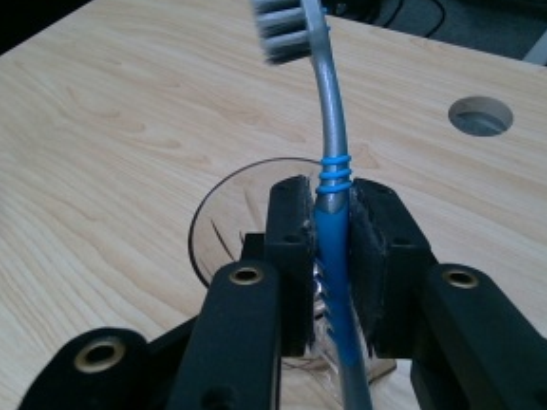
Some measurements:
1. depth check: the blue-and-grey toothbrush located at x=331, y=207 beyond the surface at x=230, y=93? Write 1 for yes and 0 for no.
0
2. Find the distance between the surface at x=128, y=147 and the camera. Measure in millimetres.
around 382 millimetres
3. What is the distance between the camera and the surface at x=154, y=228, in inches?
around 13 inches
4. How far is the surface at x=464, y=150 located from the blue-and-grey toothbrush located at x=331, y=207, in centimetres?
around 25 centimetres
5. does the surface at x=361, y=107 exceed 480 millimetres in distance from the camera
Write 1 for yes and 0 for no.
0
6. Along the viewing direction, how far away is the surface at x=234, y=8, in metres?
around 0.51 metres
